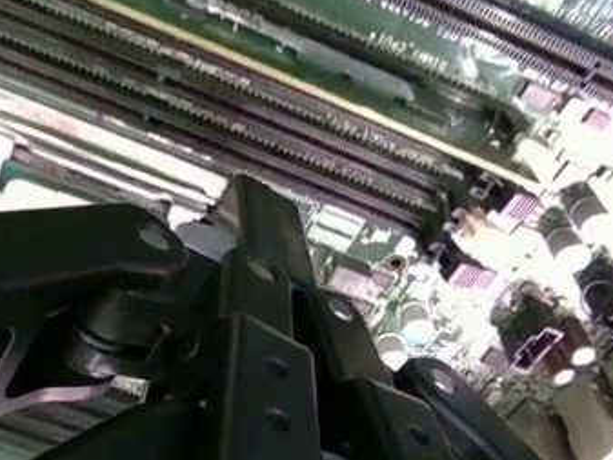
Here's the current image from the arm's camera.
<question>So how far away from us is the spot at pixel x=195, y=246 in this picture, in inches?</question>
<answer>4.8 inches</answer>
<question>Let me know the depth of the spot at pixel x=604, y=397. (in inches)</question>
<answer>8.0 inches</answer>
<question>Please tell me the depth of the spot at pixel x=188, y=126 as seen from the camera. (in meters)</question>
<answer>0.162 meters</answer>
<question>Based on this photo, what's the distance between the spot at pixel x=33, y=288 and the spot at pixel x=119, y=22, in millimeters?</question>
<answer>81 millimeters</answer>
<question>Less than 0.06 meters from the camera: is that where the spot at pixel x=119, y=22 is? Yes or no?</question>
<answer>No</answer>
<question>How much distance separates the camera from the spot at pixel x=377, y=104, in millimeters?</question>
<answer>136 millimeters</answer>
